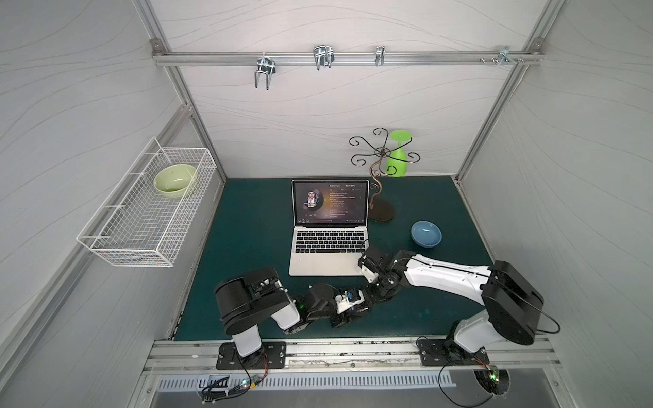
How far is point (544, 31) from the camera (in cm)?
77.0
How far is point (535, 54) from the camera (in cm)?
79.2
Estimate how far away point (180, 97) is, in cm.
91.9
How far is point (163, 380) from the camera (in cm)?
71.2
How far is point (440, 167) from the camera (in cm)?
123.6
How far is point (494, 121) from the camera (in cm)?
101.1
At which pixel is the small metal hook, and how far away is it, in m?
(379, 59), 0.795 m
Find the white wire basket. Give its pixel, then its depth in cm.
(146, 218), 69.6 cm
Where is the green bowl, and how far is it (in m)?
(171, 181), 0.746 m
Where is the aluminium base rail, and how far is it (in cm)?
(336, 354), 76.3 cm
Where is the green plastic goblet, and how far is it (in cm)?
(397, 160), 85.7 cm
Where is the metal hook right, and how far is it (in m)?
(505, 50), 0.780 m
